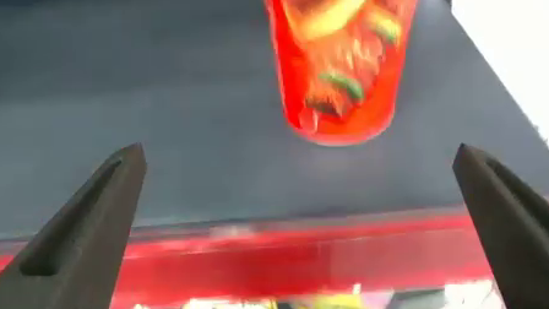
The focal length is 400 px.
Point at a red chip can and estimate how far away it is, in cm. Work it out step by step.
Pixel: (342, 36)
Edges: (275, 47), (406, 47)
Apparent size = 406 - 275 = 131 px
Real size ~ 6.3 cm
Distance from the camera = focal length * real size / apparent size = 400 * 6.3 / 131 = 19.2 cm
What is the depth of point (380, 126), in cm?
22.4
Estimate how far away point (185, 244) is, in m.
0.20
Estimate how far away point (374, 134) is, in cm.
22.5
